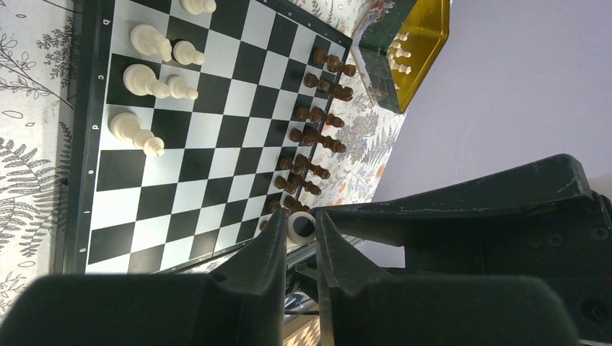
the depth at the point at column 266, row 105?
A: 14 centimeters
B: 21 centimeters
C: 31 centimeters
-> C
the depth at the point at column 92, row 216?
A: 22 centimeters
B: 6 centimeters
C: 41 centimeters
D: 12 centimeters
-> A
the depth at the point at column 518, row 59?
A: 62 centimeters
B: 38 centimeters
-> A
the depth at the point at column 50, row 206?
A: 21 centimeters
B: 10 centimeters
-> A
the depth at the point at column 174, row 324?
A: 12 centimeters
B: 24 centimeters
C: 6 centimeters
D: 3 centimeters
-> D
